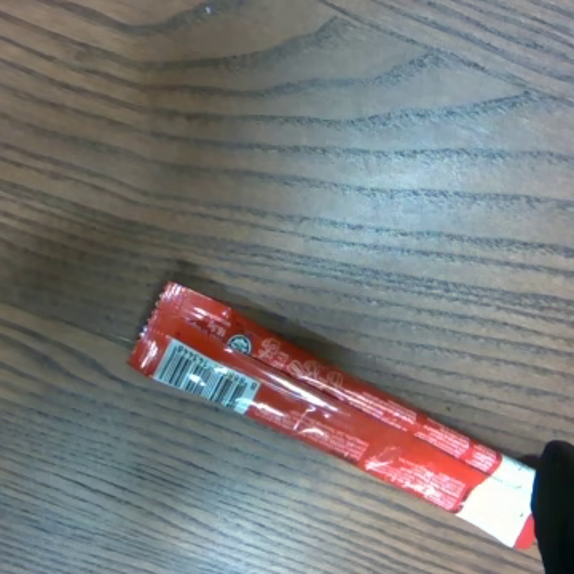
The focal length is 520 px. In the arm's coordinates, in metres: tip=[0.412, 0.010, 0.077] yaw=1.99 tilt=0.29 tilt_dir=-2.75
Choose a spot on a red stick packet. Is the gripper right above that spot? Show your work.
Red stick packet: pixel (182, 356)
Where the gripper would land: (245, 355)
Offset right in the picture: about -0.021 m
Offset up in the picture: about 0.000 m
Picture right, in the arm's axes = (cos(yaw), sin(yaw)) = (cos(1.99), sin(1.99)) = (-0.407, 0.913)
Picture up, in the arm's axes = (-sin(yaw), cos(yaw)) = (-0.913, -0.407)
Move = offset right * picture right + offset up * picture up = -0.021 * (-0.407, 0.913) + 0.000 * (-0.913, -0.407) = (0.009, -0.019) m
Goal = tip + move = (0.412, 0.010) + (0.009, -0.019) = (0.421, -0.009) m
Distance to move = sqrt(0.009^2 + (-0.019)^2) = 0.021 m
Lined up (within 0.02 m)? 0.021 >= 0.02, so no
